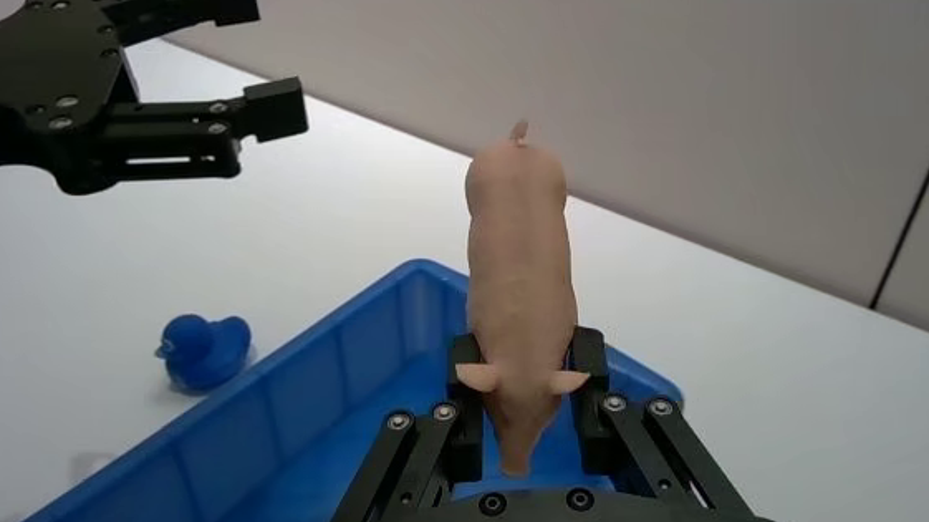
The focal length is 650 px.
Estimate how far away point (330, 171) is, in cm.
61.5
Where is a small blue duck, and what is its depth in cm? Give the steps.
Pixel: (202, 350)
Opposite edges: (156, 352), (248, 358)
Apparent size = √((248 − 156)² + (358 − 352)²) = 92 px
True size ≈ 5.1 cm
Distance = focal length × true size ÷ apparent size = 650 × 5.1 ÷ 92 = 36.0 cm
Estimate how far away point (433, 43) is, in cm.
62.9
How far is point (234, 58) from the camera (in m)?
0.82
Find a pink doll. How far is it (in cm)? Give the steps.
Pixel: (517, 241)
Opposite edges: (467, 303), (574, 293)
Apparent size = √((574 − 467)² + (303 − 293)²) = 107 px
True size ≈ 2.7 cm
Distance = focal length × true size ÷ apparent size = 650 × 2.7 ÷ 107 = 16.4 cm
